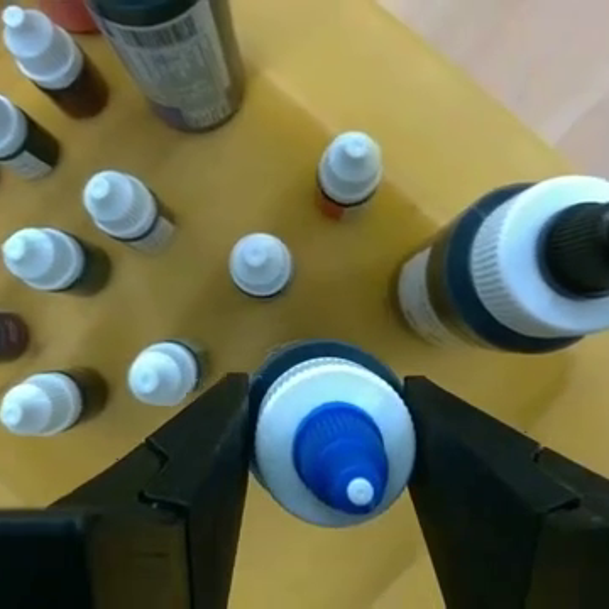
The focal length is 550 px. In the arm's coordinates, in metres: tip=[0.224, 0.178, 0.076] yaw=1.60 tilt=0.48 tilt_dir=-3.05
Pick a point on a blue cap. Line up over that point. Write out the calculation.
Blue cap: pixel (332, 444)
Where the gripper would land: (335, 404)
Error right in the image ~ -0.002 m
Error up in the image ~ -0.005 m
Image right, in the arm's axes = (cos(yaw), sin(yaw)) = (cos(1.60), sin(1.60)) = (-0.029, 1.000)
Image up, in the arm's axes = (-sin(yaw), cos(yaw)) = (-1.000, -0.029)
Move = error right * image right + error up * image up = -0.002 * (-0.029, 1.000) + (-0.005) * (-1.000, -0.029) = (0.005, -0.002) m
New position = tip + move = (0.224, 0.178) + (0.005, -0.002) = (0.229, 0.176) m
Distance to move = sqrt(0.005**2 + (-0.002)**2) = 0.005 m
Already lined up (within 0.02 m)? 0.005 < 0.02, so yes
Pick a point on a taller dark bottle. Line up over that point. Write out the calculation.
Taller dark bottle: pixel (171, 60)
Where the gripper would land: (335, 404)
Error right in the image ~ -0.039 m
Error up in the image ~ 0.085 m
Image right, in the arm's axes = (cos(yaw), sin(yaw)) = (cos(1.60), sin(1.60)) = (-0.029, 1.000)
Image up, in the arm's axes = (-sin(yaw), cos(yaw)) = (-1.000, -0.029)
Move = error right * image right + error up * image up = -0.039 * (-0.029, 1.000) + 0.085 * (-1.000, -0.029) = (-0.084, -0.041) m
New position = tip + move = (0.224, 0.178) + (-0.084, -0.041) = (0.140, 0.137) m
Distance to move = sqrt((-0.084)**2 + (-0.041)**2) = 0.093 m
Already lined up (within 0.02 m)? 0.093 >= 0.02, so no
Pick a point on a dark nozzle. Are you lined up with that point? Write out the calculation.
Dark nozzle: pixel (596, 247)
Where the gripper would land: (335, 404)
Error right in the image ~ 0.038 m
Error up in the image ~ 0.023 m
Image right, in the arm's axes = (cos(yaw), sin(yaw)) = (cos(1.60), sin(1.60)) = (-0.029, 1.000)
Image up, in the arm's axes = (-sin(yaw), cos(yaw)) = (-1.000, -0.029)
Move = error right * image right + error up * image up = 0.038 * (-0.029, 1.000) + 0.023 * (-1.000, -0.029) = (-0.024, 0.037) m
New position = tip + move = (0.224, 0.178) + (-0.024, 0.037) = (0.200, 0.215) m
Distance to move = sqrt((-0.024)**2 + 0.037**2) = 0.044 m
Lined up (within 0.02 m)? 0.044 >= 0.02, so no
